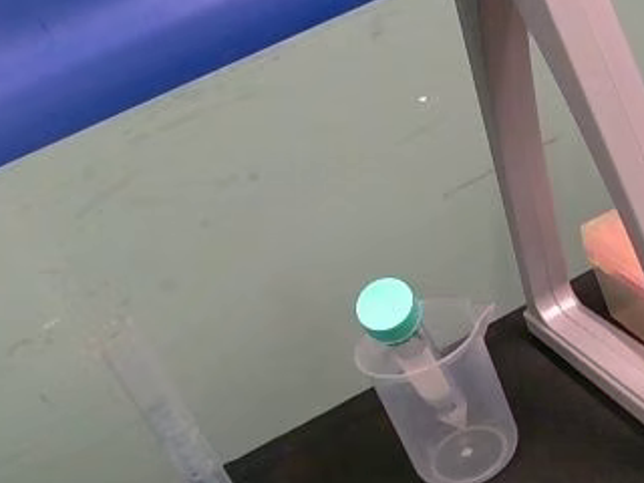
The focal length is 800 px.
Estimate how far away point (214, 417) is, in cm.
72.3
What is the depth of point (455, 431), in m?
0.33
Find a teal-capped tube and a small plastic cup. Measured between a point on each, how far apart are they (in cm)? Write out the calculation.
Teal-capped tube: pixel (393, 320), depth ≈ 29.0 cm
Small plastic cup: pixel (447, 419), depth ≈ 31.8 cm
Offset in the image plane ≈ 4.7 cm
Depth offset = 31.8 - 29.0 = 2.8 cm
Straight-line distance = √(offset in the image plane² + depth offset²) = √(4.7² + 2.8²) = 5.5 cm
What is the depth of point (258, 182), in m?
0.66
